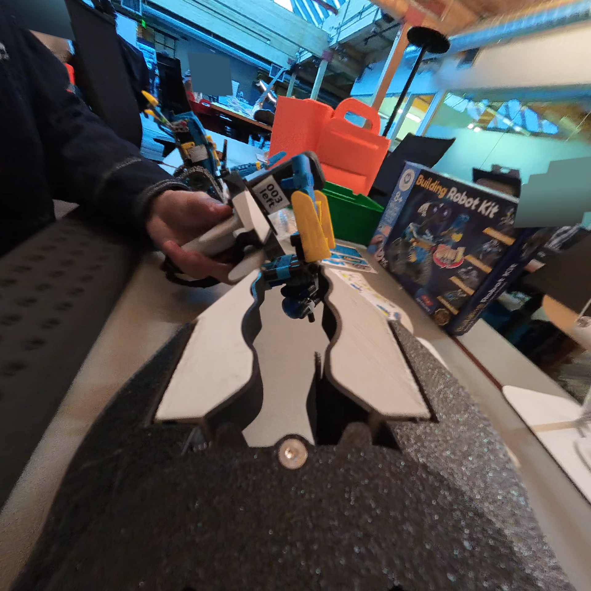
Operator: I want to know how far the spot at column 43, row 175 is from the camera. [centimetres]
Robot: 30 cm
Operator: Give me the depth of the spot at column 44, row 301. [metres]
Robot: 0.20 m
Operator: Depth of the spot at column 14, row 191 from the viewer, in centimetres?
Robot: 28 cm
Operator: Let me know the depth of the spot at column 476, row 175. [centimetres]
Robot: 182 cm
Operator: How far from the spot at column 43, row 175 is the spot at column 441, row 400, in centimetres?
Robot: 45 cm
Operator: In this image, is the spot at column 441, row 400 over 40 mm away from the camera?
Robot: yep
